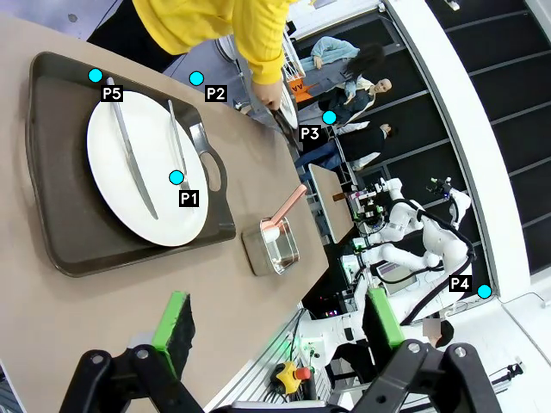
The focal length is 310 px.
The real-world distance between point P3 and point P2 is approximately 1.5 m.
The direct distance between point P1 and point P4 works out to 5.0 m.
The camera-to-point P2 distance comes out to 2.6 m.
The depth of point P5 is 0.4 m.
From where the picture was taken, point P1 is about 0.5 m away.
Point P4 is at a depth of 3.9 m.
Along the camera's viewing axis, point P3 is 3.4 m out.
